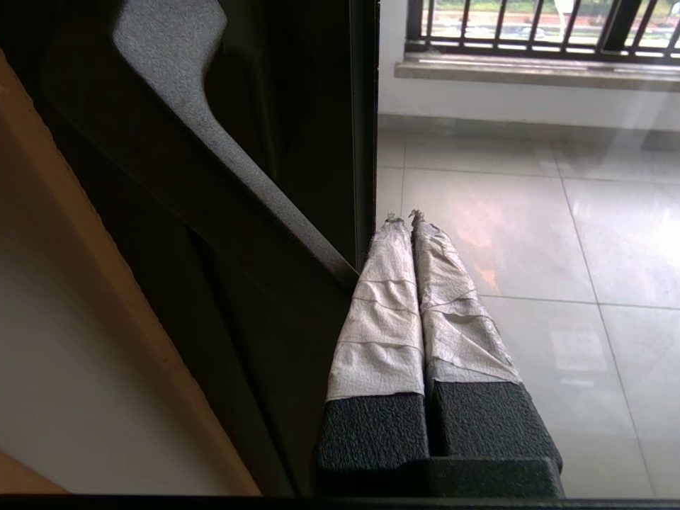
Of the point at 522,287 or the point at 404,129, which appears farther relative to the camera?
the point at 404,129

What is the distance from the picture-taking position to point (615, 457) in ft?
3.401

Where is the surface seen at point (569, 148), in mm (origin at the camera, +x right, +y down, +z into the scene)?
(889, -412, 1717)

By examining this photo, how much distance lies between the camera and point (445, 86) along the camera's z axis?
178.6 cm

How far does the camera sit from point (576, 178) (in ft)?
5.309

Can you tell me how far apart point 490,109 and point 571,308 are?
0.897 meters

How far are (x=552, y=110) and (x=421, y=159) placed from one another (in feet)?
1.799

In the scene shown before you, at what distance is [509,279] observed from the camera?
1.386 metres

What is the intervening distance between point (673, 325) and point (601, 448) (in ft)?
1.464

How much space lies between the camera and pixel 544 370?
1192mm

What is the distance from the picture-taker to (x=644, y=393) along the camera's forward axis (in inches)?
43.96

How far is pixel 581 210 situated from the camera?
5.013 ft

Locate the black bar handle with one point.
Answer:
(246,176)

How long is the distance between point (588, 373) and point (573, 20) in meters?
1.384

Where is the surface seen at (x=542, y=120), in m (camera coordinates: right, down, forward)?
(0.810, -0.537, 1.780)

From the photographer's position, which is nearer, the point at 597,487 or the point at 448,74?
the point at 597,487

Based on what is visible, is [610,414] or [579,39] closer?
[610,414]

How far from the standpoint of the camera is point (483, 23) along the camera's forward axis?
181.5 centimetres
